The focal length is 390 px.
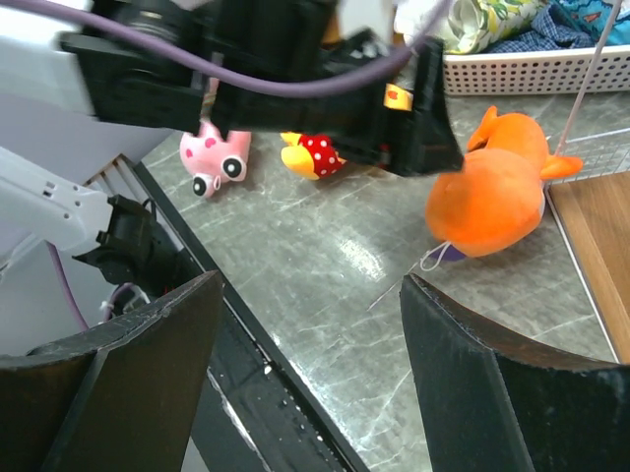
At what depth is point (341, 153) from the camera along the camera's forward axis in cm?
35.4

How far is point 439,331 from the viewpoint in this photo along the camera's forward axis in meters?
0.098

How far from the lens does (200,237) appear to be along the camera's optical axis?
57.7 centimetres

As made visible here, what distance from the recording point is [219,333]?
0.491m

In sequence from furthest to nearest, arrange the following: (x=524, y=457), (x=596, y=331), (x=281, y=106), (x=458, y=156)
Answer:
(x=596, y=331) → (x=458, y=156) → (x=281, y=106) → (x=524, y=457)

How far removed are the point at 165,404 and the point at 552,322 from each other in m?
0.400

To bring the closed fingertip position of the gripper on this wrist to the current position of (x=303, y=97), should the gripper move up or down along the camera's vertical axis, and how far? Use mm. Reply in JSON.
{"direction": "up", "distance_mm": 109}

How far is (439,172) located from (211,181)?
0.359 metres

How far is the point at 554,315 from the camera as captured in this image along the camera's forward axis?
1.278 feet

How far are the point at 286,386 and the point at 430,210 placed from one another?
25.2 cm

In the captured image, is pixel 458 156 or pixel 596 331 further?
pixel 596 331

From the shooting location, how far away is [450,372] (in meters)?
0.089

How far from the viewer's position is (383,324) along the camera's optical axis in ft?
1.430

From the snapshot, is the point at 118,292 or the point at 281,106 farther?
the point at 118,292

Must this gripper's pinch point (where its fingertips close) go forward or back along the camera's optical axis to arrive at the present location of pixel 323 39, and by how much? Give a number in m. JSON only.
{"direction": "forward", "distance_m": 0.079}

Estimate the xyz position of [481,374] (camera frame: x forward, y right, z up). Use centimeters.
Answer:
(7.2, 3.0, -2.6)

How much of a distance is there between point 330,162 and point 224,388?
308mm

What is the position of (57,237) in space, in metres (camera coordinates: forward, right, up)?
(0.396, -0.274, -0.004)

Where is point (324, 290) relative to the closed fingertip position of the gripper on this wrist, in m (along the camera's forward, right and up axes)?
(0.328, 0.008, -0.051)

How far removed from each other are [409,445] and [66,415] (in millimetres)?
381

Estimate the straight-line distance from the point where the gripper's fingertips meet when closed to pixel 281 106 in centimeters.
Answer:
16.2

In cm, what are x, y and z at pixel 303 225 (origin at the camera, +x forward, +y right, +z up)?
(53.2, -2.6, 1.2)

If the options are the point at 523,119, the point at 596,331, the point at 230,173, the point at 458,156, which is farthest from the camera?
the point at 230,173

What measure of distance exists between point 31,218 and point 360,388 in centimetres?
37.3

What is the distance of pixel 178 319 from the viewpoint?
0.107 meters

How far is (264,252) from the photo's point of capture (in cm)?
53.0

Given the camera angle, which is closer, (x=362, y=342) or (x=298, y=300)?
(x=362, y=342)
